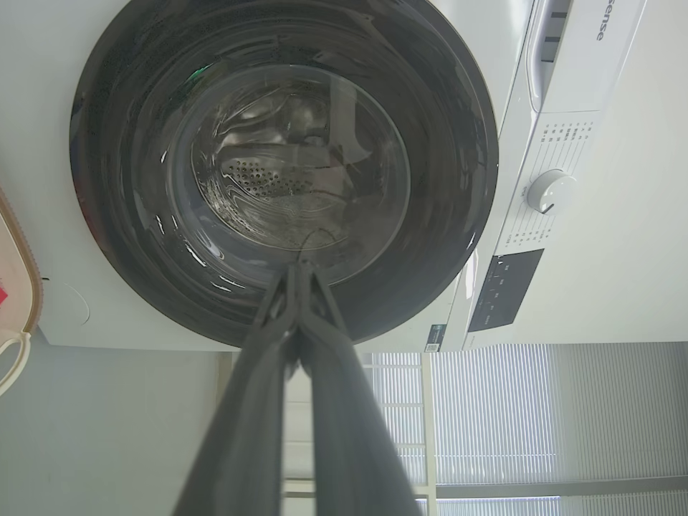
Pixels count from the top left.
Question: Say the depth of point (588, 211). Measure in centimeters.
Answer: It's 50.8cm away.

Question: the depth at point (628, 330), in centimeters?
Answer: That's 67.5cm.

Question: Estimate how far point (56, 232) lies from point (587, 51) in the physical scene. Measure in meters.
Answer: It's about 0.698m.

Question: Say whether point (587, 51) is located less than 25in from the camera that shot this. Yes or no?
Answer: yes

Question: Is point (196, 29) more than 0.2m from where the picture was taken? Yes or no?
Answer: yes

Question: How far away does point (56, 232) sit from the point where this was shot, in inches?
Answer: It's 18.1in away.

